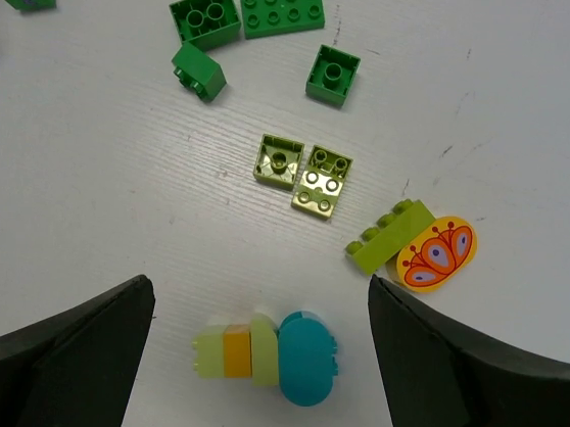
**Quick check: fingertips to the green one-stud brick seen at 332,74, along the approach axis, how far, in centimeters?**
20.9 centimeters

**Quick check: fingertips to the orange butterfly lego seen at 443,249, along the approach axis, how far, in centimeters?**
9.4 centimeters

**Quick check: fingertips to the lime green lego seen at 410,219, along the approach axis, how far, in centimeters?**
11.1 centimeters

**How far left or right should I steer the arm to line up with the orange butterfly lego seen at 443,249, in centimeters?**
Right 12.4 centimeters

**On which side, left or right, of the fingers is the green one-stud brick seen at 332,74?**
Right

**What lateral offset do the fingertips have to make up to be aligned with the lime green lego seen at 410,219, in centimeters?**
Right 10.0 centimeters

